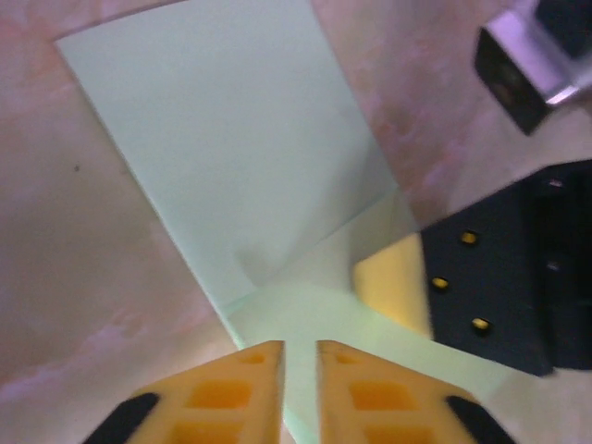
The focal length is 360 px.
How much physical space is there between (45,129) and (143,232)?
42 mm

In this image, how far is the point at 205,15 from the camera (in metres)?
0.135

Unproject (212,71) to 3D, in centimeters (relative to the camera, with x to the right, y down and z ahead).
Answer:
(-3.1, -5.6, 13.5)

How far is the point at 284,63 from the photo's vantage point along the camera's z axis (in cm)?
14.8

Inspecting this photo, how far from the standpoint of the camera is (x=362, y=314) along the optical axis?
0.155 metres

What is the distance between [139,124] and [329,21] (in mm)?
95

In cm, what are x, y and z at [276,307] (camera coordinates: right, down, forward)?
(-0.8, 3.3, 13.9)

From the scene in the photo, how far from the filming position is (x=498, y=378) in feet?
0.620

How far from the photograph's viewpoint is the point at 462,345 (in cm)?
11.5

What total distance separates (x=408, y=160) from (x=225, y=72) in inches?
3.63

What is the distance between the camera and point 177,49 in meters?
0.129

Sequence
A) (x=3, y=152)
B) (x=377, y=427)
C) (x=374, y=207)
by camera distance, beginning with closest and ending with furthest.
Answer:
1. (x=377, y=427)
2. (x=3, y=152)
3. (x=374, y=207)

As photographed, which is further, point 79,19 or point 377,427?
point 79,19

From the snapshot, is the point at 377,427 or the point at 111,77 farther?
the point at 111,77

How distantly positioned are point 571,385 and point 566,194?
0.563ft

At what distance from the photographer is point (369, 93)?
0.545 feet

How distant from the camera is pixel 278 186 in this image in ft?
0.468
